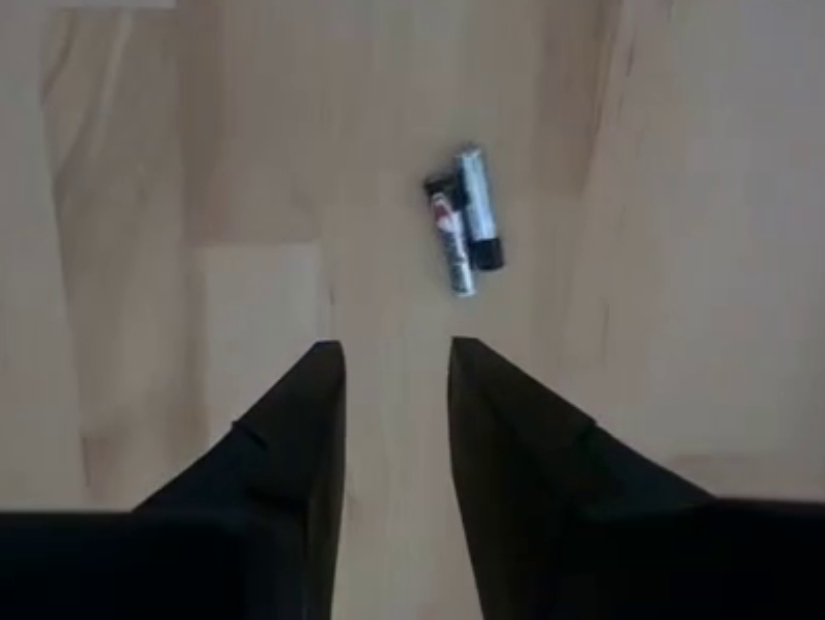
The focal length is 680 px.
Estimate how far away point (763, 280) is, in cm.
24.3
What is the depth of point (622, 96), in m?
0.224
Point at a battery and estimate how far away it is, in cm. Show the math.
Position in the image: (440, 185)
Opposite edges: (438, 174), (471, 294)
Size in the image = sqrt((471 - 438)^2 + (294 - 174)^2) = 124 px
Physical size: about 4.4 cm
Distance = focal length * physical size / size in the image = 680 * 4.4 / 124 = 24.1 cm
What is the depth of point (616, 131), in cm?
22.8
